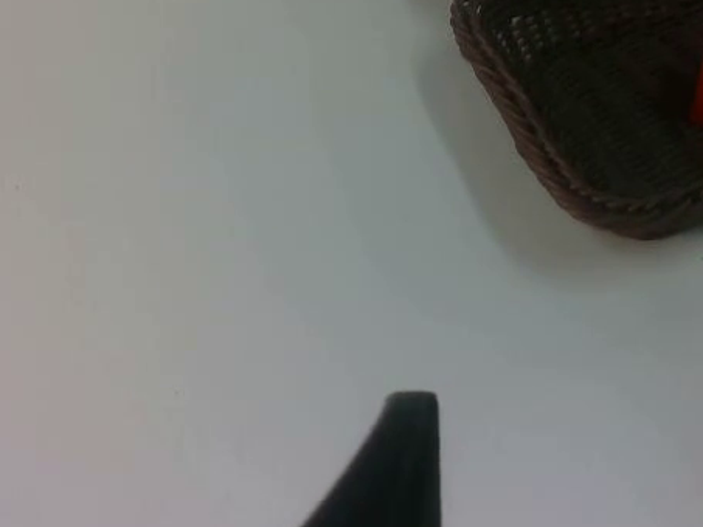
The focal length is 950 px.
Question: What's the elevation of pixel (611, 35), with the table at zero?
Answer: Pixel (611, 35) is 1.7 centimeters above the table.

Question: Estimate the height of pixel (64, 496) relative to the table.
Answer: Relative to the table, the height of pixel (64, 496) is 0.0 centimeters.

